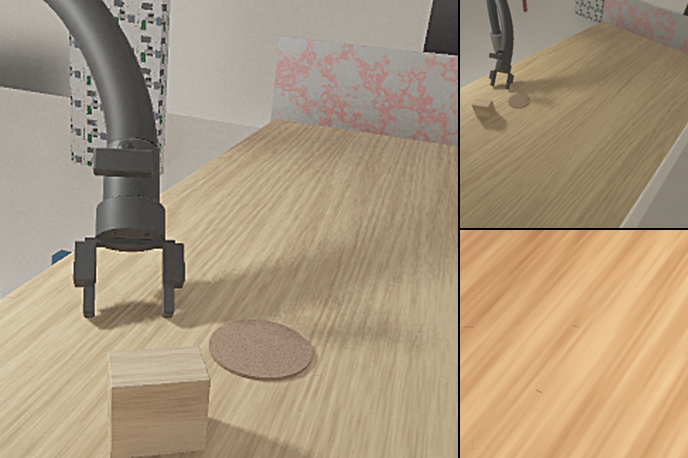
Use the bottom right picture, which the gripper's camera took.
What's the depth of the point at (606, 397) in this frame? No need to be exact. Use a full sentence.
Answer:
In camera coordinates, the point at (606, 397) has a depth of 17 cm.
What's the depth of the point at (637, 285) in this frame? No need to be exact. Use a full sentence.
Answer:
In camera coordinates, the point at (637, 285) has a depth of 20 cm.
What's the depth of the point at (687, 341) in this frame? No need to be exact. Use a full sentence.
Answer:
In camera coordinates, the point at (687, 341) has a depth of 18 cm.
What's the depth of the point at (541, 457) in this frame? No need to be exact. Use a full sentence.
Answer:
In camera coordinates, the point at (541, 457) has a depth of 15 cm.
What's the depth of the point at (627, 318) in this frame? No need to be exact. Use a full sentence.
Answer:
In camera coordinates, the point at (627, 318) has a depth of 19 cm.
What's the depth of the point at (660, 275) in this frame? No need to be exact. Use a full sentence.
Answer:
In camera coordinates, the point at (660, 275) has a depth of 20 cm.
